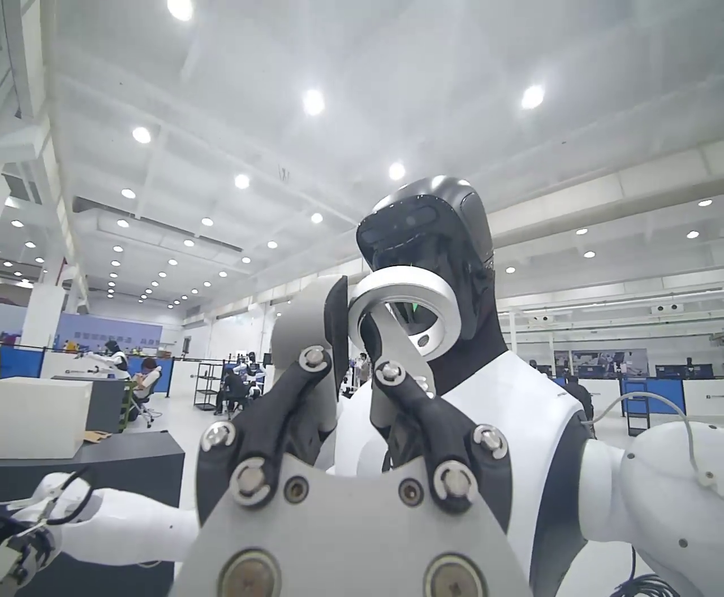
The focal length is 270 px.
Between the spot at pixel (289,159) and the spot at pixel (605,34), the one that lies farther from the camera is the spot at pixel (289,159).
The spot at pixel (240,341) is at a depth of 7.0 m.
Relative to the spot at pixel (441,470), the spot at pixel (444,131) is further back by 3.5 m.
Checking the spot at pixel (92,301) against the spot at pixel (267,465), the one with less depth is the spot at pixel (267,465).
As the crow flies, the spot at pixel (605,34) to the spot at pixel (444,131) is 1.8 m.
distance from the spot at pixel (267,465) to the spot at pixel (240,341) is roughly 7.6 m
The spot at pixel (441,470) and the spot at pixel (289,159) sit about 4.7 m from each other.
